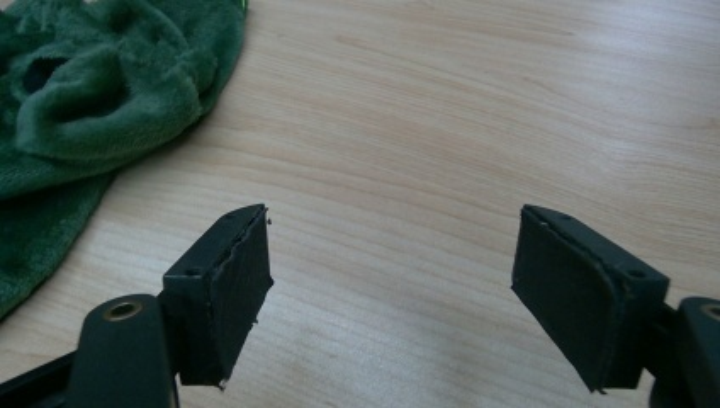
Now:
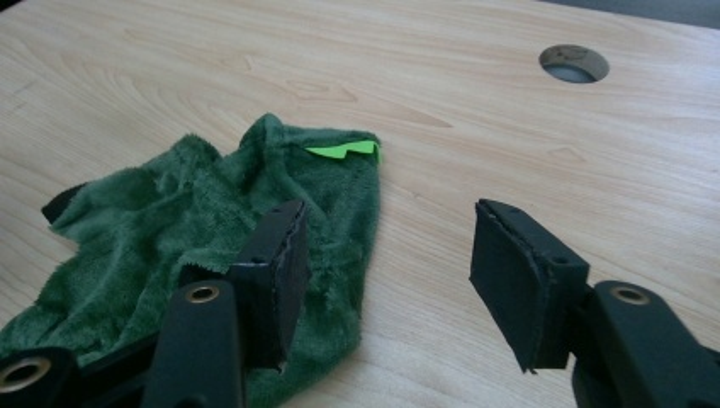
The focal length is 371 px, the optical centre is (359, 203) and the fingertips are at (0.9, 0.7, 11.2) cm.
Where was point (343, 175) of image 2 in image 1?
[202, 5]
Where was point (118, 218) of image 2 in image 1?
out of view
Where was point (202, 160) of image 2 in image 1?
[65, 2]
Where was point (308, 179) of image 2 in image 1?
[168, 8]
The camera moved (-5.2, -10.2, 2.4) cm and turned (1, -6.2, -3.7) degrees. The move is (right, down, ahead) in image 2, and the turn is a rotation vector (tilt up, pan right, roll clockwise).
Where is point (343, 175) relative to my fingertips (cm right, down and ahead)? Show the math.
In image 1: (202, 5)
Lens distortion: small
With the camera's turn undone = (202, 5) rotated by (-1, 6.2, 3.7) degrees = (261, 12)
Disparity in y = 12 - 175 = -163 px
Pixels from centre = 12 - 203 = -191 px
Depth = (focal length × move down - pixels from centre × move ahead) / disparity = (371 × (-10.2) - (-191) × 2.4) / (-163) = (-3784.2 - (-458.4)) / (-163) = -3325.8 / (-163) = 20.4 cm
Right of the camera = (x - centre x) × depth / focal length = (343 - 359) × 20.4 / 371 = -0.9 cm
Down from the camera = (y - centre y) × depth / focal length = (175 - 203) × 20.4 / 371 = -1.5 cm
From the fingertips = (right, down, depth) - fingertips = (-0.9, -1.5, 20.4) - (0.9, 0.7, 11.2) = (-1.8, -2.2, 9.2) cm
Between the fingers? no
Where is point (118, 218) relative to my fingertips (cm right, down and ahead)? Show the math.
In image 1: out of view, so can't triangulate
Depth ≈ 19.3 cm
Right of the camera ≈ -12.7 cm
Down from the camera ≈ 0.8 cm
From the fingertips = (right, down, depth) - fingertips = (-12.7, 0.8, 19.3) - (0.9, 0.7, 11.2) = (-13.6, 0.1, 8.1) cm
Between the fingers? no
